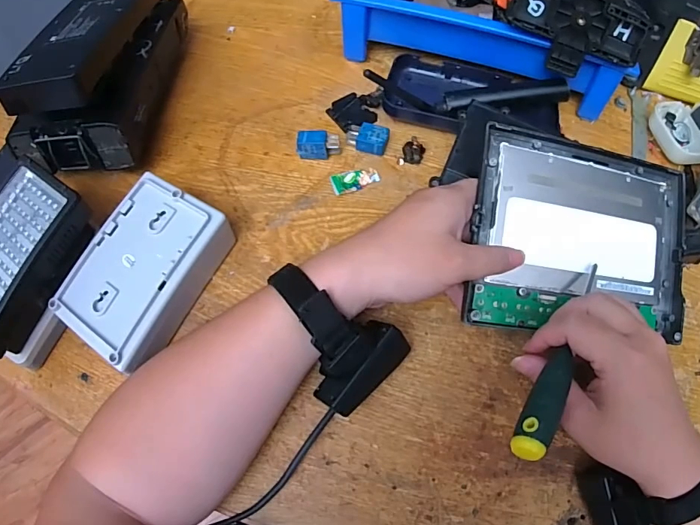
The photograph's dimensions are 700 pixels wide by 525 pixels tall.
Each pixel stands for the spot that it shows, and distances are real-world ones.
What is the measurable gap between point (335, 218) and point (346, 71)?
0.174 m

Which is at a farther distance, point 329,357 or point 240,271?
point 240,271

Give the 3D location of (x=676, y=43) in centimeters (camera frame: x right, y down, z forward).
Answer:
(34.5, -23.0, 36.2)

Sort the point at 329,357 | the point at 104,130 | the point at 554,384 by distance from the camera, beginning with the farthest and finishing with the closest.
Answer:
1. the point at 104,130
2. the point at 329,357
3. the point at 554,384

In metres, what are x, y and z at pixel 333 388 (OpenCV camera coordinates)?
(-0.012, 0.082, 0.292)

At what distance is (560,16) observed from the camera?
0.326 m

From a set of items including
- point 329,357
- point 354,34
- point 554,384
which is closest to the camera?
point 554,384

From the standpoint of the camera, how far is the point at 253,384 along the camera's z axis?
0.265 meters

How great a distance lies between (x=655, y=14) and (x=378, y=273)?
400mm

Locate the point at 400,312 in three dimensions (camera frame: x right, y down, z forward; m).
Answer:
(0.037, 0.037, 0.343)

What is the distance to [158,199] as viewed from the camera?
333mm

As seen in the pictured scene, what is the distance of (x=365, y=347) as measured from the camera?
0.291 metres

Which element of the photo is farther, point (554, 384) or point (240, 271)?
point (240, 271)

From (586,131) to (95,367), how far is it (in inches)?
19.84

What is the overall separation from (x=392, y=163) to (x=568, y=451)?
28.0 cm

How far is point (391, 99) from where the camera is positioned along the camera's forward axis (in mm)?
407

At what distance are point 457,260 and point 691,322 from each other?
238 mm

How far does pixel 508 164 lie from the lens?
1.069 feet

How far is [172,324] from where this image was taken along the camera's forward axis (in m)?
0.324

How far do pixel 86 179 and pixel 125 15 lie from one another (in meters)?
0.158

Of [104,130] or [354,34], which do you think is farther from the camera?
[354,34]

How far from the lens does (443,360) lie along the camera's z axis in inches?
12.89

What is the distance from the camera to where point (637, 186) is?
12.77 inches
